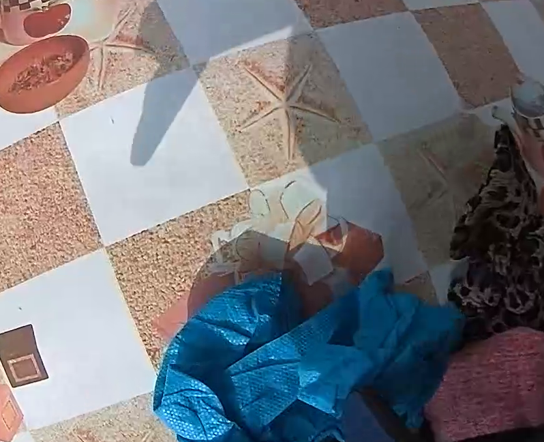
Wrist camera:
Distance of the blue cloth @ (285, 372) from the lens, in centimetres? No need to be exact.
14 centimetres.

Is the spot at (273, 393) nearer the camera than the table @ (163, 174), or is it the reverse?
The spot at (273, 393).

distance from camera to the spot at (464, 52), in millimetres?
218 millimetres.

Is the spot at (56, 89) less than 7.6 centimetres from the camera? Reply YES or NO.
NO.

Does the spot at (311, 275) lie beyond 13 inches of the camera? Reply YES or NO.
NO.

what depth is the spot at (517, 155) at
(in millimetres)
149 millimetres.

